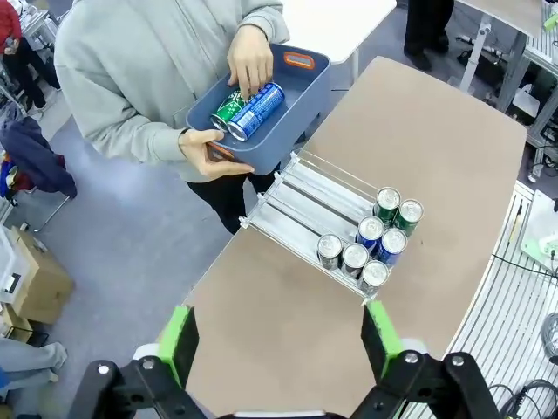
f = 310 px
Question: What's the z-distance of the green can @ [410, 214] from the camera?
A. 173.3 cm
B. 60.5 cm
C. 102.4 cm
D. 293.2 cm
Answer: B

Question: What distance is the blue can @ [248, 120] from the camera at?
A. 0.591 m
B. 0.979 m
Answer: A

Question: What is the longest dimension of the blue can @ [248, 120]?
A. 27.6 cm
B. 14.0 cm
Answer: B

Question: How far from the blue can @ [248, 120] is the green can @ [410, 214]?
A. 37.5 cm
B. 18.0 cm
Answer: A

